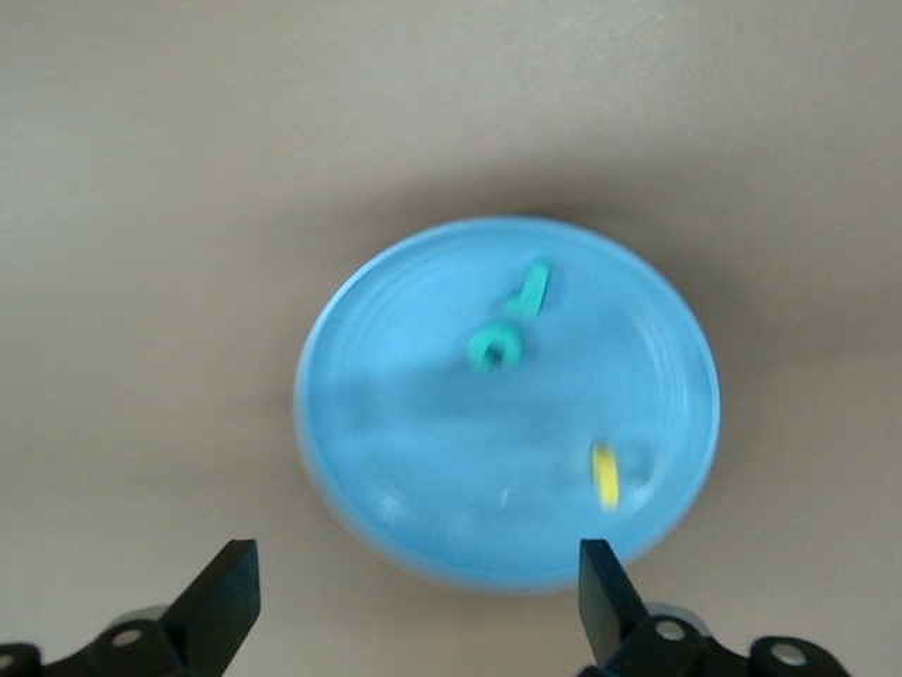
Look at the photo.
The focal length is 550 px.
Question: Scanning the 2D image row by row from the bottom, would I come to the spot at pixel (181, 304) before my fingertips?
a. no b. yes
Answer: a. no

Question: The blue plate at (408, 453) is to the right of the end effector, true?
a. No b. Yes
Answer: a. No

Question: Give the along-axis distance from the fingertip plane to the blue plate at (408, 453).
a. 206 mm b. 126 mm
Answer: b. 126 mm

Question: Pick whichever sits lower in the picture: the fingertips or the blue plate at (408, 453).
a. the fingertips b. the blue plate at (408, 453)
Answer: a. the fingertips

